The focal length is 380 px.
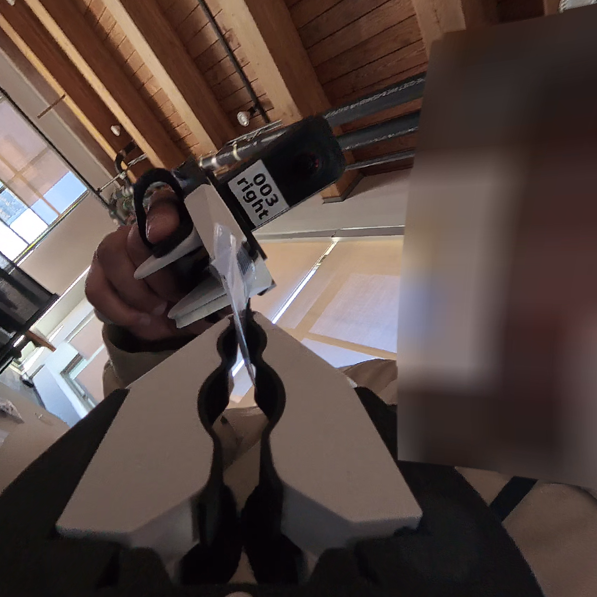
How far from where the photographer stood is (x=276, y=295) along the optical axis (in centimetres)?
309.5

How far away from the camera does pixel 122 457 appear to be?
0.224 feet

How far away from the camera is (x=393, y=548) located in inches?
2.33

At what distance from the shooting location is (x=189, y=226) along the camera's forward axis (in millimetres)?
195

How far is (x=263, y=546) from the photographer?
22.2 centimetres

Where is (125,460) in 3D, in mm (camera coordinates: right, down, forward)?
(-35, 32, 68)

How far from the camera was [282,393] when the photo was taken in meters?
0.093

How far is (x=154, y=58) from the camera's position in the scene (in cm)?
352.6

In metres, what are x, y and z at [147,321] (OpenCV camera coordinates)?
(-0.103, 0.017, 0.245)

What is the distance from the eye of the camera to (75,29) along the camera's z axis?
408.1cm

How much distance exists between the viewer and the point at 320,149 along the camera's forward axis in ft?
0.900

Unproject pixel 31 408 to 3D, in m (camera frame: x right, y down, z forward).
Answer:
(-0.443, 0.181, 0.554)

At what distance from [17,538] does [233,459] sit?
1.344 feet
